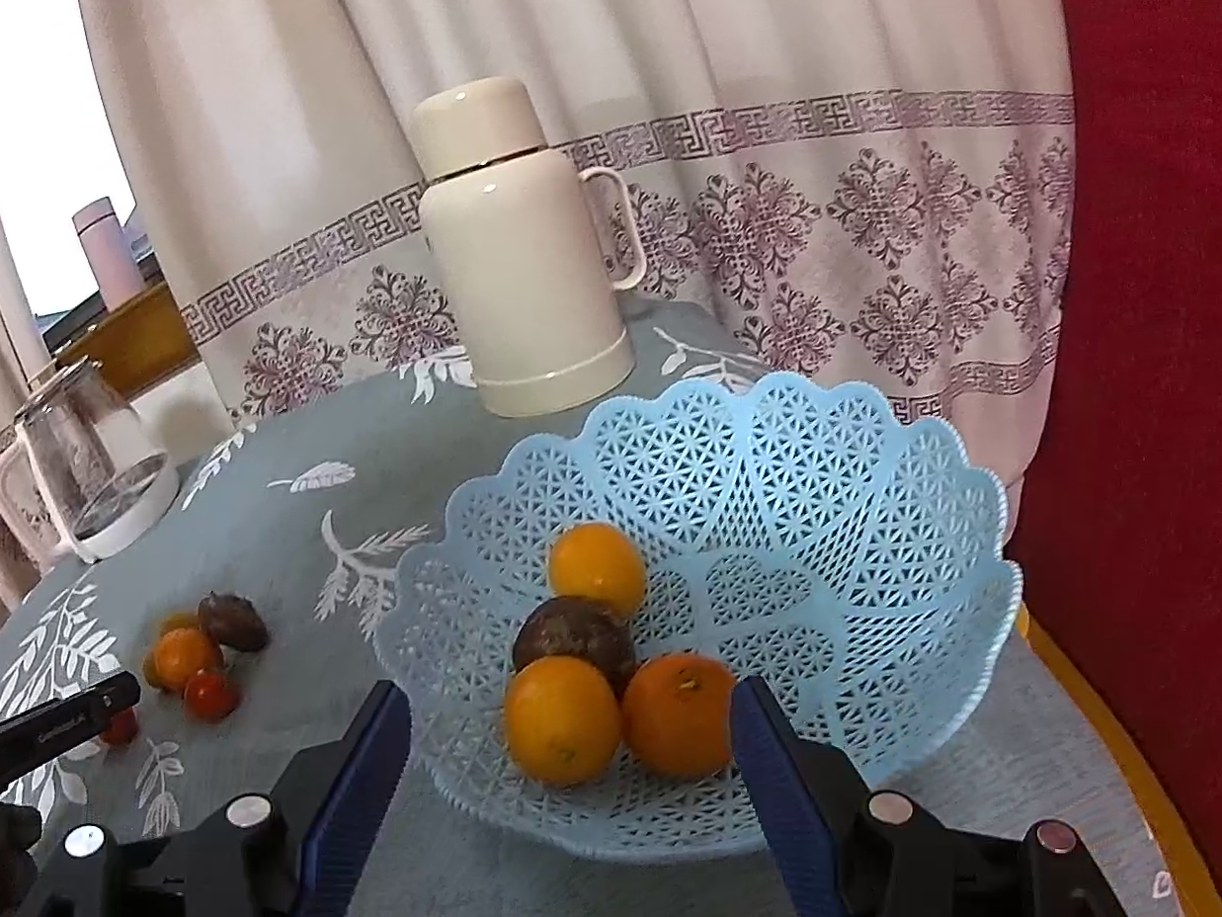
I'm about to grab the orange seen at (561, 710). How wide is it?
1.3 inches
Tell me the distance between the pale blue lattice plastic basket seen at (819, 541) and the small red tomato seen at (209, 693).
11.5 inches
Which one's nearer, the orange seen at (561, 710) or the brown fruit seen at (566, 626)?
the orange
